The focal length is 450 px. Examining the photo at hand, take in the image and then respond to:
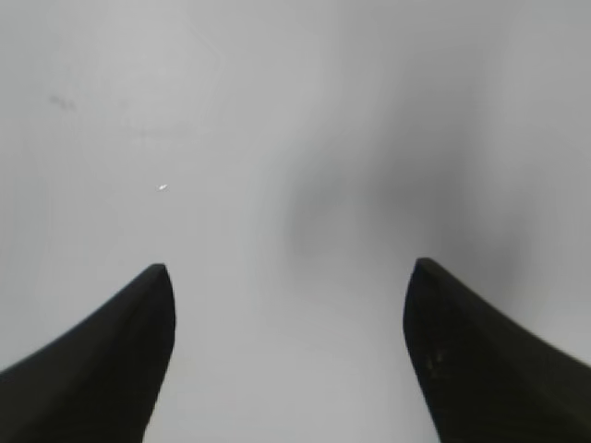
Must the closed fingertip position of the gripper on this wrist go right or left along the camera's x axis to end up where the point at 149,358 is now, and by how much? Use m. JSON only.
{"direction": "left", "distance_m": 0.031}

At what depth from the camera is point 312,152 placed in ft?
0.84

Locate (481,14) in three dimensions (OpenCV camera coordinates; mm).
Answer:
(96, -99, 238)

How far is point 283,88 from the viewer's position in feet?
0.80

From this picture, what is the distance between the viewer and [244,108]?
24.6 cm

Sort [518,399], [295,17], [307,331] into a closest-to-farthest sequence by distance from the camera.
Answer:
[518,399] < [295,17] < [307,331]

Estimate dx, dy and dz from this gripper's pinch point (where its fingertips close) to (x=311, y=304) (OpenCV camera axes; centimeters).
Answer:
(1.0, 3.8, 16.7)

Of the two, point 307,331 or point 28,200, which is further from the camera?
point 307,331

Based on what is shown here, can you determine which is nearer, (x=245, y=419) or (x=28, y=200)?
(x=28, y=200)

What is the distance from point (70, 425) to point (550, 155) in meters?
0.28

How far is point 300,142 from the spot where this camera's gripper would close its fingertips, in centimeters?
14.6

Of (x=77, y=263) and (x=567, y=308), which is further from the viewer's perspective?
(x=567, y=308)

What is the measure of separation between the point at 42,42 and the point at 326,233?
181mm

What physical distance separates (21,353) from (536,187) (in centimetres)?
33.1

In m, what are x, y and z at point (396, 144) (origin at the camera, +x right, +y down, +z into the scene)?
(0.056, -0.034, 0.258)

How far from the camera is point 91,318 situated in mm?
89

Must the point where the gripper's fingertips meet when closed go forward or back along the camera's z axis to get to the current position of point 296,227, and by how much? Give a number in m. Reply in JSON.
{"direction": "forward", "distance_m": 0.149}

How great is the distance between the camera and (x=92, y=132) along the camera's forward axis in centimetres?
24.4

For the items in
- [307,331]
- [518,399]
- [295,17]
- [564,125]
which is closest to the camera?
[518,399]

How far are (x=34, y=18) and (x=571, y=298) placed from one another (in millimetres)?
351

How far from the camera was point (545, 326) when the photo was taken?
304mm

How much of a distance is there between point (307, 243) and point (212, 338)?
0.09m

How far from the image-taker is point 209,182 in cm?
25.7

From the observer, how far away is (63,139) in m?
0.24

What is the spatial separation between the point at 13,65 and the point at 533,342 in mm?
257

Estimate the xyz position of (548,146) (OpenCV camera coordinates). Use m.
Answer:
(0.145, -0.034, 0.264)

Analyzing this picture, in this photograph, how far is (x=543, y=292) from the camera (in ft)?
0.97
